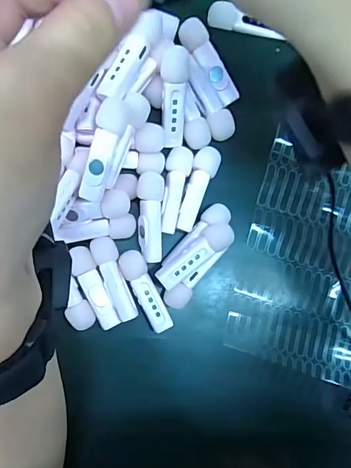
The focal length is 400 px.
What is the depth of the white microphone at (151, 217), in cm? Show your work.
Opposite edges: (150, 171), (150, 264)
True span across the view ≈ 6.8 cm
Apparent span = 264 - 171 = 93 px
Depth = focal length * true span / apparent span = 400 * 6.8 / 93 = 29.2 cm
